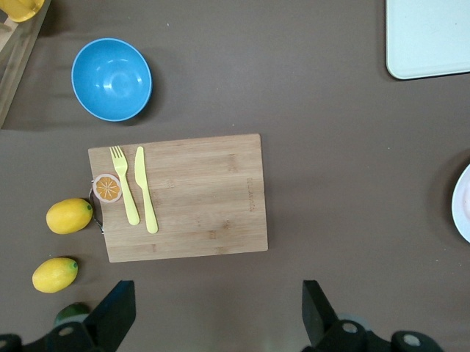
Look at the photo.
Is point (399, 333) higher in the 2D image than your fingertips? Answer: No.
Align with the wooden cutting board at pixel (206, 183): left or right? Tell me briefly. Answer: That's left.
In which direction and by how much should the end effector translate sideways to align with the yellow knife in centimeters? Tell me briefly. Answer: Estimate: 17.6cm left.
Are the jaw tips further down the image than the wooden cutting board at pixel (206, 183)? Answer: Yes.
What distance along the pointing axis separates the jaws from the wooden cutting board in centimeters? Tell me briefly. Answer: 39.4cm.
